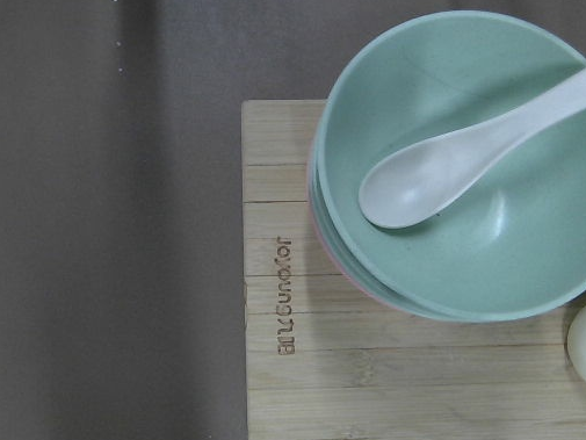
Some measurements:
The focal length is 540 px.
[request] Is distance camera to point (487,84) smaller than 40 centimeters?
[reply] yes
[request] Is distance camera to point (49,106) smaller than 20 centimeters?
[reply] no
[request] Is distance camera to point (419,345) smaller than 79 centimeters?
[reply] yes
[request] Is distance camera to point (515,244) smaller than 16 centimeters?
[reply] no
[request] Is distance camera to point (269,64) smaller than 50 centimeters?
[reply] yes
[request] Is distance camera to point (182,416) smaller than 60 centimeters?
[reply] yes
